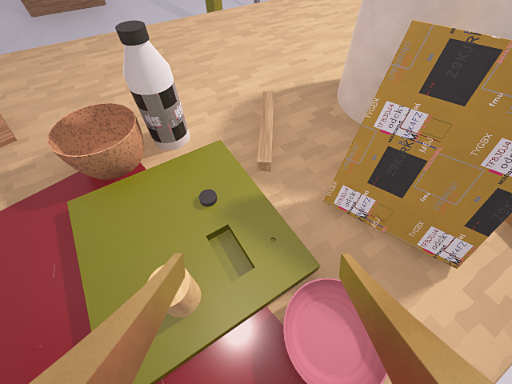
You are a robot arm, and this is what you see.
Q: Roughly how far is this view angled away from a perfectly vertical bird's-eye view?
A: Around 36 degrees
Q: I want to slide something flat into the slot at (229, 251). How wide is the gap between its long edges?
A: Around 0.027 metres
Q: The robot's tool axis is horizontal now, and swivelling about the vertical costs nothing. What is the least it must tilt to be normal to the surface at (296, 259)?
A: Around 90 degrees
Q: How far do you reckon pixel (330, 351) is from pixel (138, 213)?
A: Around 0.239 metres
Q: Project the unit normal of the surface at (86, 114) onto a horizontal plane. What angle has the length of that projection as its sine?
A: Around 88 degrees
